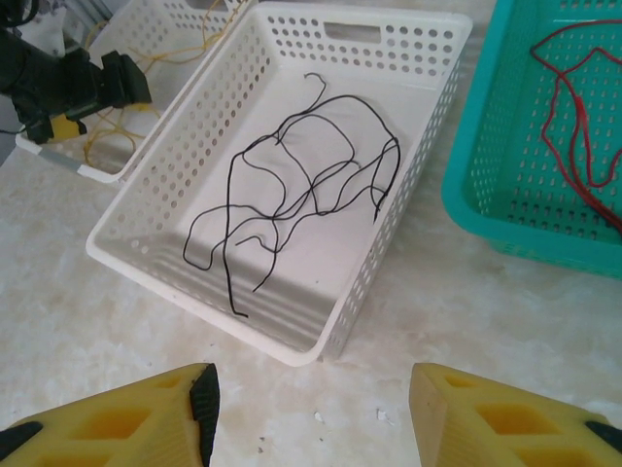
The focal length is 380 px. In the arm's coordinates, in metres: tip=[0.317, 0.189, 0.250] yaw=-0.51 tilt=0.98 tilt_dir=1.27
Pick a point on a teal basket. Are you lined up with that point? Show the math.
Teal basket: at (506, 192)
Where the gripper would land if lowered vertically: (401, 423)
Error right in the picture ≈ 0.115 m
Error up in the picture ≈ 0.186 m
Picture right, in the arm's axes = (cos(yaw), sin(yaw)) = (cos(-0.51), sin(-0.51)) = (0.873, -0.488)
Picture up, in the arm's axes = (-sin(yaw), cos(yaw)) = (0.488, 0.873)
Move = error right × picture right + error up × picture up = 0.115 × (0.873, -0.488) + 0.186 × (0.488, 0.873) = (0.191, 0.106) m
New position = tip + move = (0.317, 0.189) + (0.191, 0.106) = (0.508, 0.295) m
Distance to move = √(0.191² + 0.106²) = 0.218 m
Lined up (within 0.02 m)? 0.218 ≥ 0.02, so no
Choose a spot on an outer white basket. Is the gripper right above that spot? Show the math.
Outer white basket: at (303, 313)
Where the gripper would land if lowered vertically: (401, 423)
Error right in the picture ≈ -0.078 m
Error up in the picture ≈ 0.093 m
Picture right, in the arm's axes = (cos(yaw), sin(yaw)) = (cos(-0.51), sin(-0.51)) = (0.873, -0.488)
Picture up, in the arm's axes = (-sin(yaw), cos(yaw)) = (0.488, 0.873)
Move = error right × picture right + error up × picture up = -0.078 × (0.873, -0.488) + 0.093 × (0.488, 0.873) = (-0.023, 0.119) m
New position = tip + move = (0.317, 0.189) + (-0.023, 0.119) = (0.294, 0.308) m
Distance to move = √((-0.023)² + 0.119²) = 0.121 m
Lined up (within 0.02 m)? 0.121 ≥ 0.02, so no
